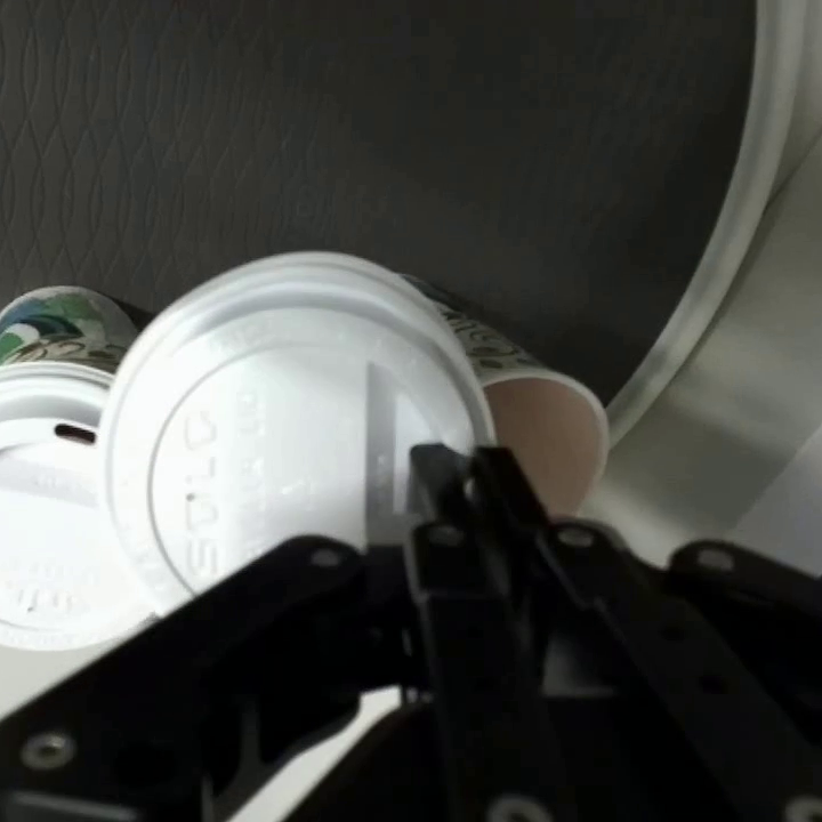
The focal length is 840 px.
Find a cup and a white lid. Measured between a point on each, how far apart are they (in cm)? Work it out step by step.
Cup: pixel (547, 412), depth ~ 28.5 cm
White lid: pixel (293, 375), depth ~ 17.4 cm
Difference in the image plane ~ 8.5 cm
Depth difference = 28.5 - 17.4 = 11.1 cm
Straight-line distance = sqrt(difference in the image plane**2 + depth difference**2) = sqrt(8.5**2 + 11.1**2) = 14.0 cm
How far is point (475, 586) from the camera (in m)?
0.11
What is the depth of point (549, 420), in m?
0.29
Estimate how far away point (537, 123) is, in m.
0.35
